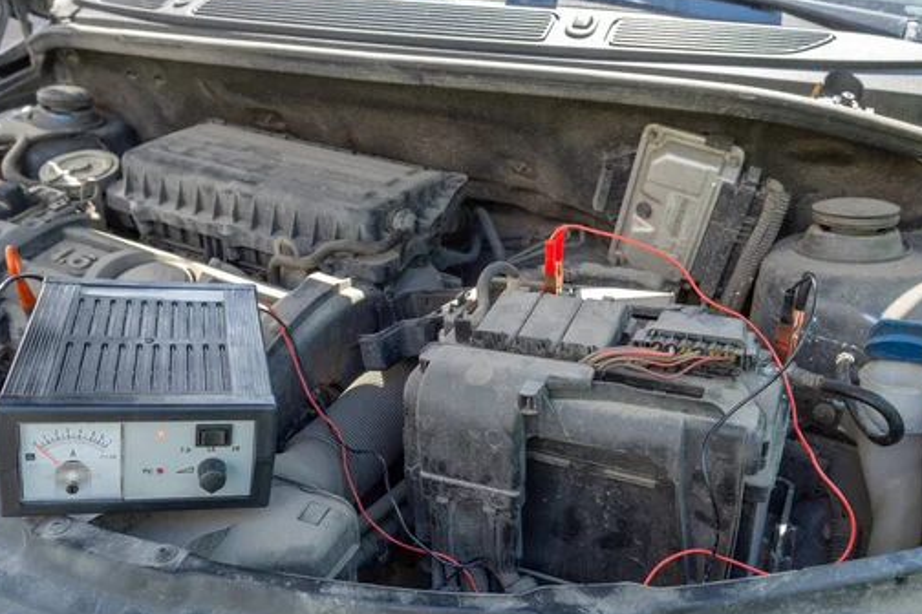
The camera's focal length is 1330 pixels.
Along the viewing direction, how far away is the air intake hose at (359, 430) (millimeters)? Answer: Estimated at 1132 mm.
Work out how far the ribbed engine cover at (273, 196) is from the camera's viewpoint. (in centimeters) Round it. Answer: Close to 133 cm.
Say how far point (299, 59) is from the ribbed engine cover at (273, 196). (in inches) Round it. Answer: That's roughly 6 in.
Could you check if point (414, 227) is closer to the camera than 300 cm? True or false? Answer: true
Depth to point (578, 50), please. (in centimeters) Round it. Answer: Its depth is about 123 cm.
